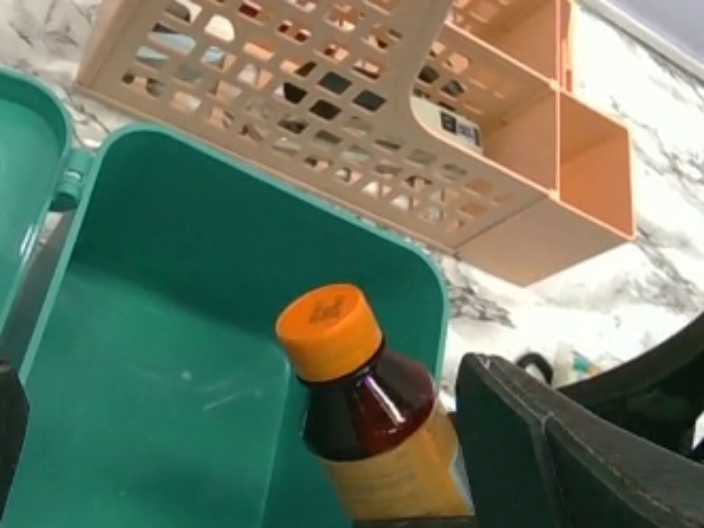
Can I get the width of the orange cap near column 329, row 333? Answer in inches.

That'd be about 1 inch.

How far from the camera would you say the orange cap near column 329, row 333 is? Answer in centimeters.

It's 24 centimeters away.

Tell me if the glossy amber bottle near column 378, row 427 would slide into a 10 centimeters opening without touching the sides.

yes

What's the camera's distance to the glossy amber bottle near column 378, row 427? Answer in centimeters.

It's 24 centimeters away.

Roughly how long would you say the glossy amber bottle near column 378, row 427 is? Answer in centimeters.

around 7 centimeters

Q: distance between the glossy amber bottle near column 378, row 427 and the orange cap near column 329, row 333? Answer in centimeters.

Roughly 3 centimeters.

